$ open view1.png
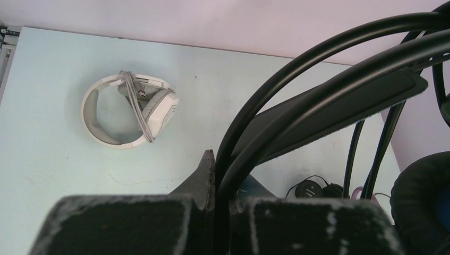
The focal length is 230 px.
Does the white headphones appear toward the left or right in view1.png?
left
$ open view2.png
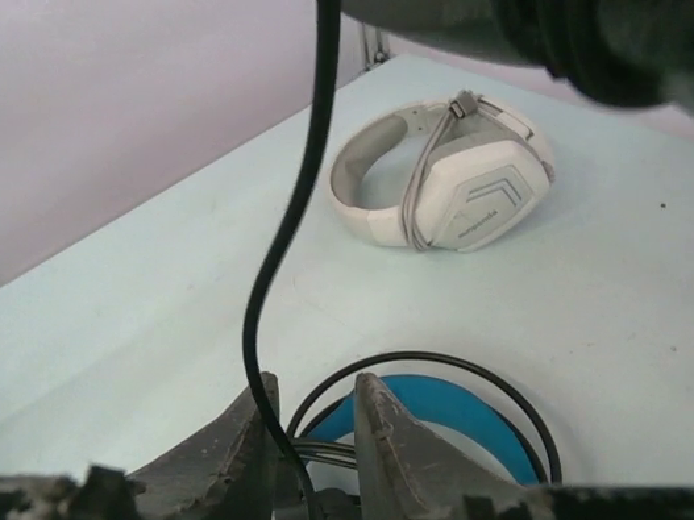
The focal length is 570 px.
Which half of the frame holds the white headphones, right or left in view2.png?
right
